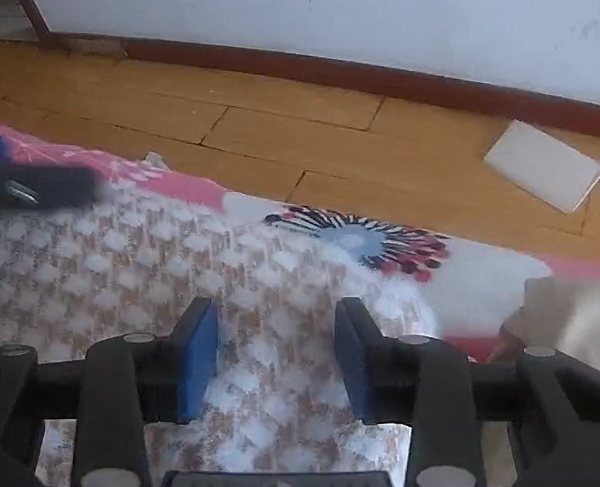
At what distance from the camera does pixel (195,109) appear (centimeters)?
116.6 centimeters
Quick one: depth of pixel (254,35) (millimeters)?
1116 millimeters
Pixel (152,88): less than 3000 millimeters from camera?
yes
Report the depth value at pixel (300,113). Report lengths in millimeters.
1086 millimeters
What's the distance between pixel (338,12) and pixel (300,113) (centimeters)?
21.1 centimeters
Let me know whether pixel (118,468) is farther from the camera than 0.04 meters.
yes
